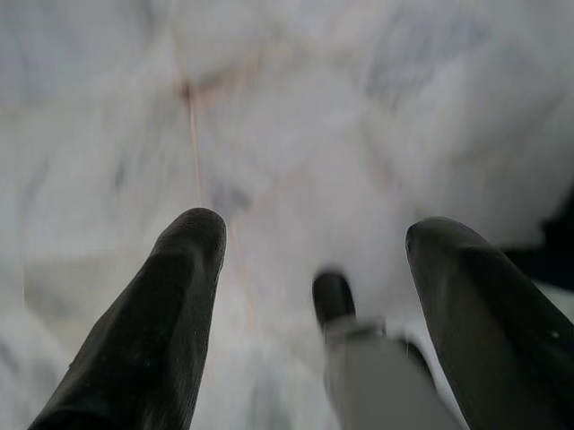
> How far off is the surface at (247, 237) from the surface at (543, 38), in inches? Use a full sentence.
Measured point to point, the surface at (543, 38) and the surface at (247, 237) are 29.7 in apart.
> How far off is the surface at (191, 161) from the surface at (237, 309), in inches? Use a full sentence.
Measured point to point, the surface at (237, 309) and the surface at (191, 161) are 11.5 in apart.
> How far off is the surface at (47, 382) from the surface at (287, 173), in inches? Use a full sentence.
Measured point to point, the surface at (287, 173) and the surface at (47, 382) are 22.8 in apart.
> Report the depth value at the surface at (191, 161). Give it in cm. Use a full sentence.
The camera is separated from the surface at (191, 161) by 69.7 cm.
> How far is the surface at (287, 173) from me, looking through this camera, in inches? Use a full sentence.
From where the picture was taken, the surface at (287, 173) is about 26.9 in away.
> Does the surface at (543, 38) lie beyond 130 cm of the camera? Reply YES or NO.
NO
